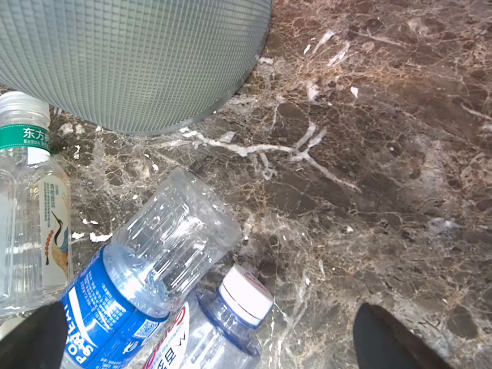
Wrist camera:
**Suppose a caption reads 'the blue-labelled bottle at x=135, y=283 appears on the right side of the green-collared bottle at x=19, y=231'. Is the caption in error?**
no

**An arrow drawn on the photo from the white-capped bottle at x=200, y=365 to the green-collared bottle at x=19, y=231 points which way horizontally, left or right?**
left

